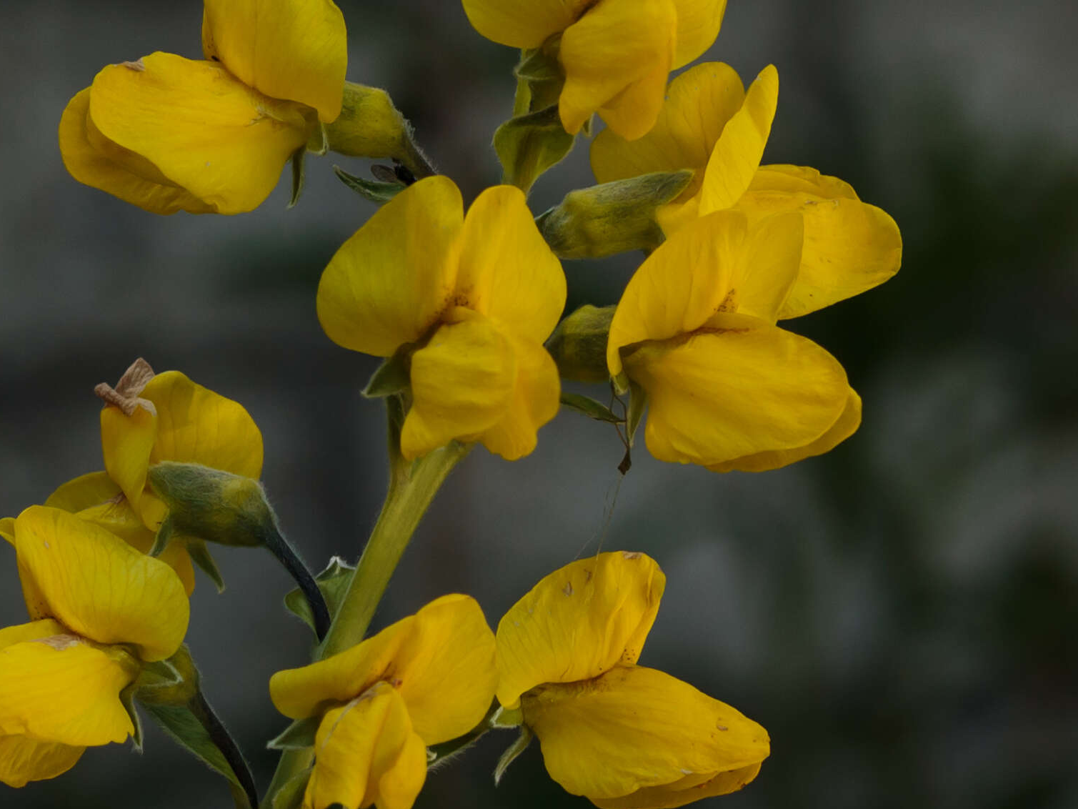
Would the flower bud at x=612, y=217 be more than 20 cm from the camera in this shot? (Y/N)
=> Y
Camera-to-yellow petal at x=641, y=738 range?
=> 30.8 cm
Please determine how far apart the flower bud at x=612, y=217 and the yellow petal at x=641, y=738 are.
=> 4.6 cm
please estimate depth for point x=323, y=787
=> 28.1 cm
Checking: how far is point x=159, y=91 from the yellow flower at x=752, y=187?
=> 5.3 cm
Tell me the distance from the viewpoint to the yellow flower at x=752, y=187.
=> 30.7 cm
